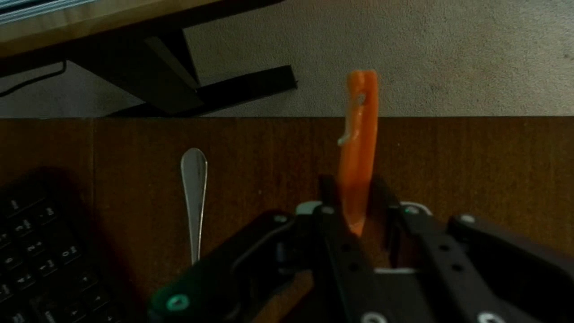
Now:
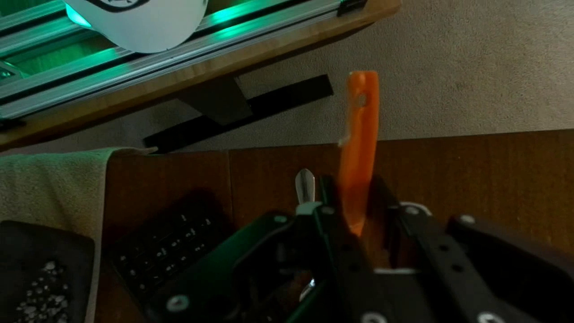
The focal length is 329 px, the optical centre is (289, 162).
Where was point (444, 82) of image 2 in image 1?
[418, 83]
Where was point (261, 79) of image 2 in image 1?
[221, 68]
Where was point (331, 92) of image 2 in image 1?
[294, 86]
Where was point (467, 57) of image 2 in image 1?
[443, 58]
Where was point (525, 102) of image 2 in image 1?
[502, 109]
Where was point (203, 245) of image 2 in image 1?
[41, 244]
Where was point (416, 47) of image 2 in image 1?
[390, 44]
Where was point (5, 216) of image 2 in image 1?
out of view
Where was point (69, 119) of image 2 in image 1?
out of view
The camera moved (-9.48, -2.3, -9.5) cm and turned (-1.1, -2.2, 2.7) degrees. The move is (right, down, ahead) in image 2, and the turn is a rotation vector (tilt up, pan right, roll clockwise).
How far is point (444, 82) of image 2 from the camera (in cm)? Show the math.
Same point in image 1: (418, 83)
Lens distortion: small
With the camera's turn undone = (418, 83) rotated by (1.1, 2.2, -2.7) degrees = (429, 69)
Disparity in x = 429 − 444 = -15 px
Pixels from centre = 429 − 289 = 140 px
Depth = (focal length × move right − pixels from centre × move ahead) / disparity = (329 × (-9.48) − 140 × (-9.5)) / (-15) = (-3118.92 − (-1330)) / (-15) = -1788.92 / (-15) = 119.3 cm
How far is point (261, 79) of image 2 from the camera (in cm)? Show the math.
Same point in image 1: (221, 68)
Lens distortion: small
With the camera's turn undone = (221, 68) rotated by (1.1, 2.2, -2.7) degrees = (229, 65)
Disparity in x = 229 − 261 = -32 px
Pixels from centre = 229 − 289 = -60 px
Depth = (focal length × move right − pixels from centre × move ahead) / disparity = (329 × (-9.48) − (-60) × (-9.5)) / (-32) = (-3118.92 − 570) / (-32) = -3688.92 / (-32) = 115.3 cm
